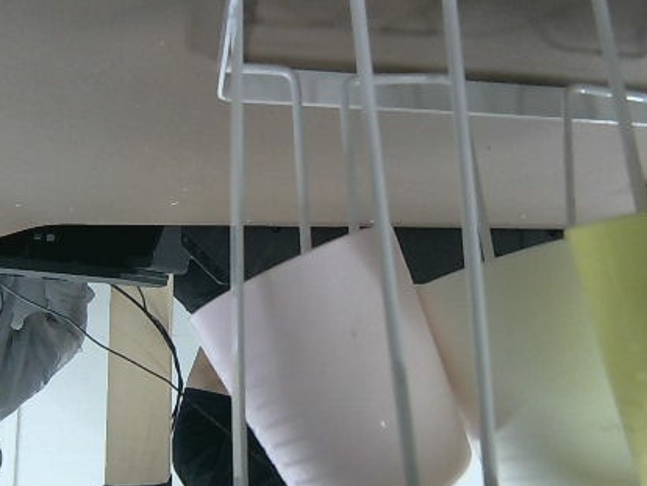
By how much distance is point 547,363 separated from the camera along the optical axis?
22.5 cm

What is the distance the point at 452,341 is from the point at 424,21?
10.6 centimetres

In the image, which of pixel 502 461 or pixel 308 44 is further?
pixel 308 44

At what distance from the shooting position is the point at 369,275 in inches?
8.57

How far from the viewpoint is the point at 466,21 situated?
24.1 centimetres

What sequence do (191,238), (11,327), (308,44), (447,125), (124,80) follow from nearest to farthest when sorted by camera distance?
(308,44) → (124,80) → (447,125) → (191,238) → (11,327)

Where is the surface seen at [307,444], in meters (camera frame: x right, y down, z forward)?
(-0.005, 0.059, 0.214)

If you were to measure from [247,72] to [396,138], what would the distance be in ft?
0.38

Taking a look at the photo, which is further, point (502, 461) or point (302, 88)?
point (302, 88)

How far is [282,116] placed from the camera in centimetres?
33.2

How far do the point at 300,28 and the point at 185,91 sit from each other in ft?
0.24

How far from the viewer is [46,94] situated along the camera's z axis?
11.83 inches

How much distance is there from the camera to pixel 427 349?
0.23 meters

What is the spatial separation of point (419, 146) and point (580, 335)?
0.18 metres

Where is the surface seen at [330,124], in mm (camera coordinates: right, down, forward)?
(3, -56, 344)

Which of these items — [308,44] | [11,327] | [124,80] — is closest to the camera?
[308,44]

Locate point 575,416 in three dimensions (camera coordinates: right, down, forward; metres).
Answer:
(0.077, 0.053, 0.223)

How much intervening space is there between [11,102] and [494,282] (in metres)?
0.21

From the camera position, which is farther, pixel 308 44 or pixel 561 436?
pixel 308 44

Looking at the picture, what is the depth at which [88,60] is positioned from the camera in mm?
268

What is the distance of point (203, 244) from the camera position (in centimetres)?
59.4

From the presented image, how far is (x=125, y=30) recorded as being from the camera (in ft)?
0.80

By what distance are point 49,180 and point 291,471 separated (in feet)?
0.94
